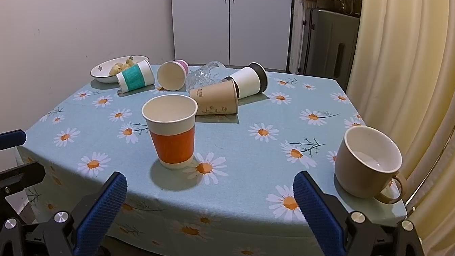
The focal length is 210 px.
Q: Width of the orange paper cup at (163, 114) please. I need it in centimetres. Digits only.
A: 5.8
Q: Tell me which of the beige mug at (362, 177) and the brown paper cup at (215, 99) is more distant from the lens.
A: brown paper cup
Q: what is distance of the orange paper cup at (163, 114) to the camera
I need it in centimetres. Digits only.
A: 29.7
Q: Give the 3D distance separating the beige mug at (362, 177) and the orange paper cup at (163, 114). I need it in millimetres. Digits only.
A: 285
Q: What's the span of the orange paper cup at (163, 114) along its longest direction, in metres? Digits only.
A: 0.105
